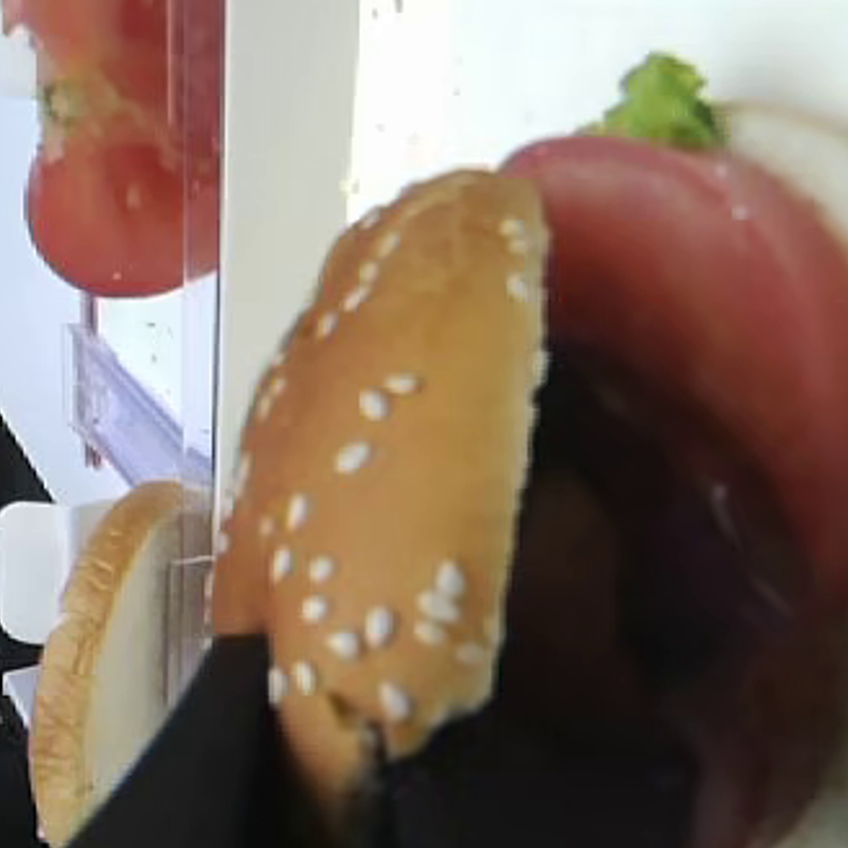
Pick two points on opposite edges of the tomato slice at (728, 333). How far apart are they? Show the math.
Physical size ≈ 2.2 cm
Endpoints: (669, 392), (829, 234)
Apparent size = √((829 - 669)² + (392 - 234)²) = 225 px
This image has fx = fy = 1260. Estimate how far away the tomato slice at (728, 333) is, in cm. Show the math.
Distance = focal length · physical size / apparent size = 1260 · 2.2 / 225 = 12.3 cm
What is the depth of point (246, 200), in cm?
24.8
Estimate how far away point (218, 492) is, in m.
0.271
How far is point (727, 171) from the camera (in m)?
0.127
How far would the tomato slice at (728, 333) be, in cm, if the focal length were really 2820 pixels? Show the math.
Distance = focal length · physical size / apparent size = 2820 · 2.2 / 225 = 27.6 cm
